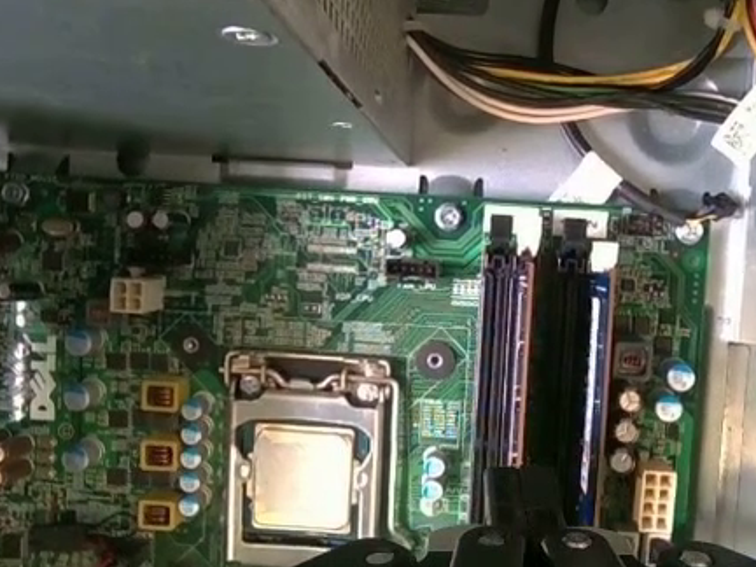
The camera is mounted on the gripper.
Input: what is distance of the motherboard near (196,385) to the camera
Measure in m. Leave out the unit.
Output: 0.211
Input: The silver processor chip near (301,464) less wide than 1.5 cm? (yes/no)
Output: no
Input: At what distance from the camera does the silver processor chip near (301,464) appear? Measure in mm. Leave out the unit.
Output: 208
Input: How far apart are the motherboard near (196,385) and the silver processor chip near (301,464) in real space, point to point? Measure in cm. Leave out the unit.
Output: 4.0
